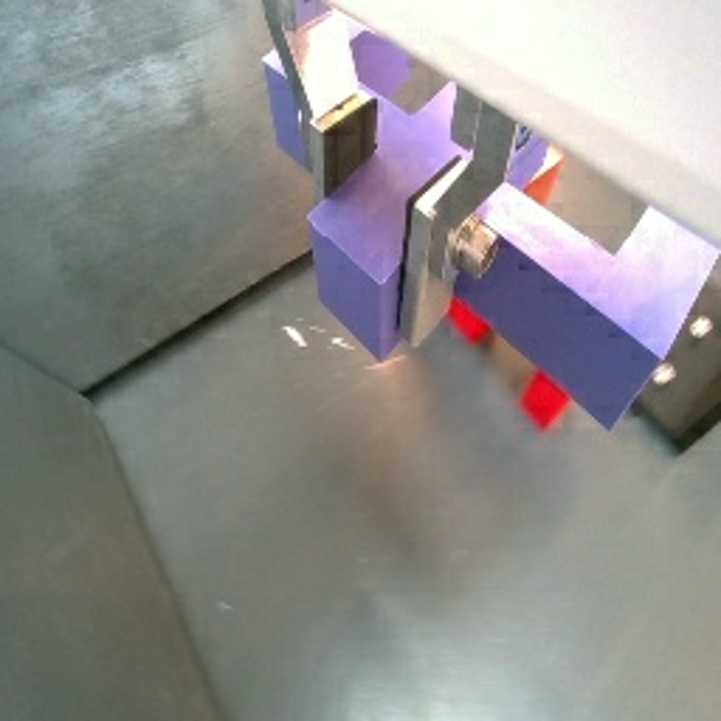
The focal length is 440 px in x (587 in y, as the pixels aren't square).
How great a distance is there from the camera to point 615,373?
0.130 meters

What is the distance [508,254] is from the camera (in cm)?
14.1

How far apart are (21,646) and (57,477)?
6.6cm

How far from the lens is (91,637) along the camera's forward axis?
17.5 cm

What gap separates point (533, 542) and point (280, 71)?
0.720ft

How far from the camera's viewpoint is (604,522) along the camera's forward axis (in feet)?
0.823

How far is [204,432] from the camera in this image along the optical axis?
10.20 inches

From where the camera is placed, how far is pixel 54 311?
0.814 feet

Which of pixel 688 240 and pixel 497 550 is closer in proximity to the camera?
pixel 688 240

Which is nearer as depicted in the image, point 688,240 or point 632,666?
point 688,240

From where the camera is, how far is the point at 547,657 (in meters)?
0.218

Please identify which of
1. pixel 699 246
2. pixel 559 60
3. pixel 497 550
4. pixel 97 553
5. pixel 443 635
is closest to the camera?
pixel 559 60

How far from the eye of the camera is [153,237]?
269mm

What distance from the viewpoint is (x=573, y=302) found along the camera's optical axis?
0.132 metres

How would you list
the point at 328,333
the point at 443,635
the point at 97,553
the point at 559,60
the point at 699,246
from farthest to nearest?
the point at 328,333 > the point at 443,635 > the point at 97,553 > the point at 699,246 > the point at 559,60

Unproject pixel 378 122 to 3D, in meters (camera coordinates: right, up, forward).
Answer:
(0.010, 0.068, 0.166)

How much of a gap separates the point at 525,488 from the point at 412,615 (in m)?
0.088

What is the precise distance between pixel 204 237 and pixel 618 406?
0.241 metres

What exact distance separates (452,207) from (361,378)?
0.552 feet

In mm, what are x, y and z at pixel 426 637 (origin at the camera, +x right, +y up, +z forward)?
(37, -102, 218)

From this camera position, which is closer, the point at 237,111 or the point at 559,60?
the point at 559,60

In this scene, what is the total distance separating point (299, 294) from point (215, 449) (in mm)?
101

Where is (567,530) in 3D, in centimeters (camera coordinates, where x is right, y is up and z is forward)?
(12.2, -7.1, 24.7)
